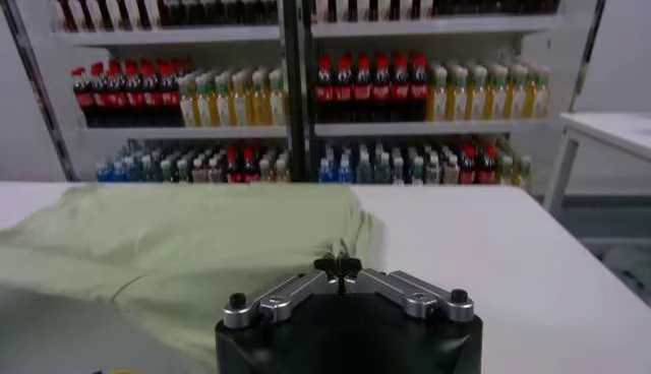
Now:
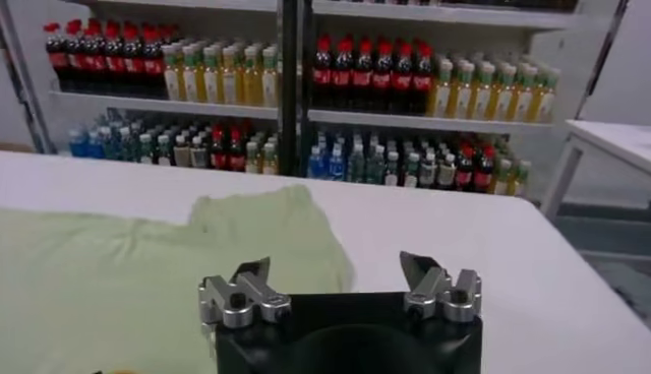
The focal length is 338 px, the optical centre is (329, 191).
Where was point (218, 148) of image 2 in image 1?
[233, 168]
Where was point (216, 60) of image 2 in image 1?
[226, 87]
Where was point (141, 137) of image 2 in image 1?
[162, 164]
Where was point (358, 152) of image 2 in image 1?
[365, 162]
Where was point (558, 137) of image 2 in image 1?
[555, 131]
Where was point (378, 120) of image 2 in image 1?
[381, 129]
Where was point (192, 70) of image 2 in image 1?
[205, 98]
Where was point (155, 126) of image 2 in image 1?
[173, 152]
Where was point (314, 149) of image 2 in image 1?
[323, 162]
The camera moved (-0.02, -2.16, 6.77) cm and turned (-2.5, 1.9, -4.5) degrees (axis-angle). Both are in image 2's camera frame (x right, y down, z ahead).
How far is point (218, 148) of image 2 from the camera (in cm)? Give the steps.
Same point in image 1: (233, 168)
Lens distortion: small
Without the rotation = (233, 168) rotated by (2.5, -1.9, 4.5) degrees = (223, 145)
Shift in x = 223 − 218 = 5 px, too small to triangulate
Depth by eye ≈ 132.1 cm
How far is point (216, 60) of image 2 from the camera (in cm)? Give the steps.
Same point in image 1: (226, 87)
Lens distortion: small
Without the rotation = (226, 87) rotated by (2.5, -1.9, 4.5) degrees = (221, 61)
Shift in x = 221 − 216 = 5 px, too small to triangulate
Depth by eye ≈ 121.2 cm
